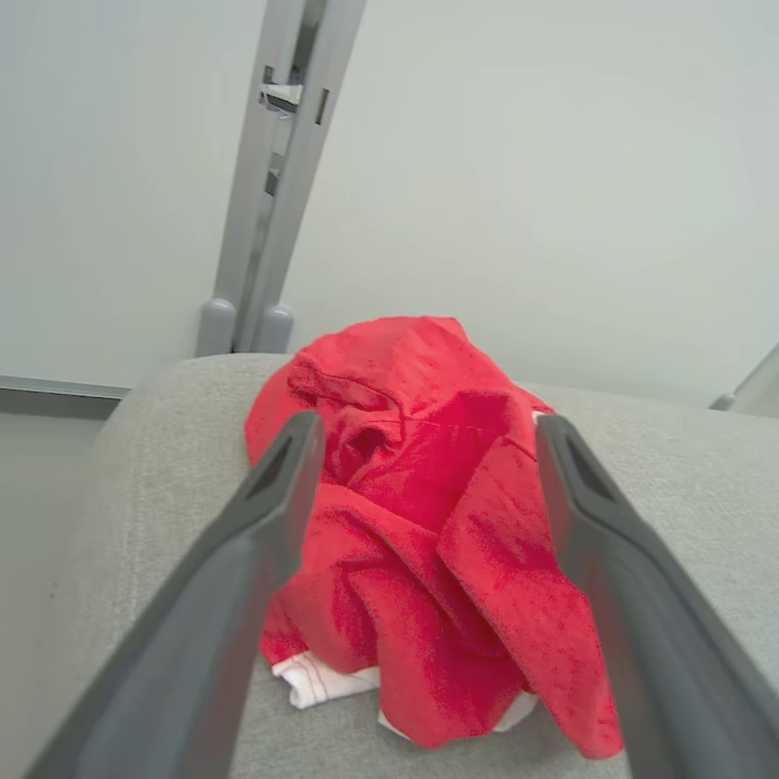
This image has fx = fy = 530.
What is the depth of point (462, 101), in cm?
58.7
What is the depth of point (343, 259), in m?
0.672
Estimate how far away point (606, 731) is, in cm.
20.4
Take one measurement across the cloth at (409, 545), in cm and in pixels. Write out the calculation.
Actual span ≈ 22.4 cm
Opposite edges: (361, 323), (451, 739)
Span in the image = √((451 - 361)² + (739 - 323)²) = 426 px
